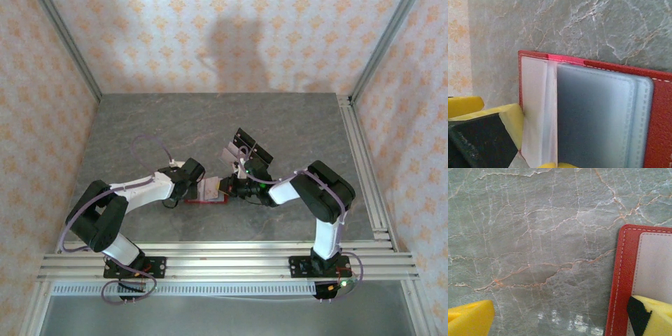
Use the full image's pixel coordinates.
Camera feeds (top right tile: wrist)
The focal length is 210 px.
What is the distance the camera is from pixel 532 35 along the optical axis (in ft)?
0.584

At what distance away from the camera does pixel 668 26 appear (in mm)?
73

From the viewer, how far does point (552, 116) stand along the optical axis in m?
0.135

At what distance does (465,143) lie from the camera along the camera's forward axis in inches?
5.26

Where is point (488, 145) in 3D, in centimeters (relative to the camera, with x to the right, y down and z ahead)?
(-5.1, 4.4, 14.5)

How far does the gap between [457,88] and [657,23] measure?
0.612m

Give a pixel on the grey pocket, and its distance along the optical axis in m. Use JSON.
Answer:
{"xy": [597, 123], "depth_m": 0.094}

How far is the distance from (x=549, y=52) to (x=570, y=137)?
2.65 inches

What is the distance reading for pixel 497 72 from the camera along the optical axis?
11.78 inches

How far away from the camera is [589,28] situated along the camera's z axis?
0.111 metres

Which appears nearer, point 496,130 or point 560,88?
point 560,88

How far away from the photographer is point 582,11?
4.54 inches

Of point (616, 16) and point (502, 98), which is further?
point (502, 98)

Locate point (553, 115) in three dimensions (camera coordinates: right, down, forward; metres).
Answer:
(-0.004, 0.020, 0.134)

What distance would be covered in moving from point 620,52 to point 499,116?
0.101 metres

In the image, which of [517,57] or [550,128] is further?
[517,57]

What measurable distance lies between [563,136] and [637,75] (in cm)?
5.8

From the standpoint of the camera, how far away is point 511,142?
0.159m

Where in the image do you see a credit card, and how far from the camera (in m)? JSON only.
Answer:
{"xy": [539, 117], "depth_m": 0.154}
